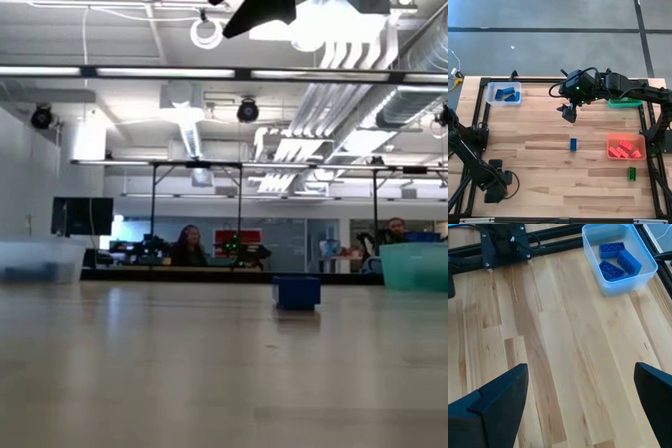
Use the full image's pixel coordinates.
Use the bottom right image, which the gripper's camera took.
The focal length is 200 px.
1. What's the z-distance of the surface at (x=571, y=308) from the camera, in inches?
Roughly 19.2 in from the viewpoint.
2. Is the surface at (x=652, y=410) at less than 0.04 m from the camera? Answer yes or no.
No
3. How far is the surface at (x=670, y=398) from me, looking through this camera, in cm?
It's 7.4 cm away.
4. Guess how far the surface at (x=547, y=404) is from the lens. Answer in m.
Roughly 0.399 m from the viewpoint.
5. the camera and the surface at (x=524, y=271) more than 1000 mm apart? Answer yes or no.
No
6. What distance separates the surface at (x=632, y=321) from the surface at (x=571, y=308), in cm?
That's roughly 14.6 cm.
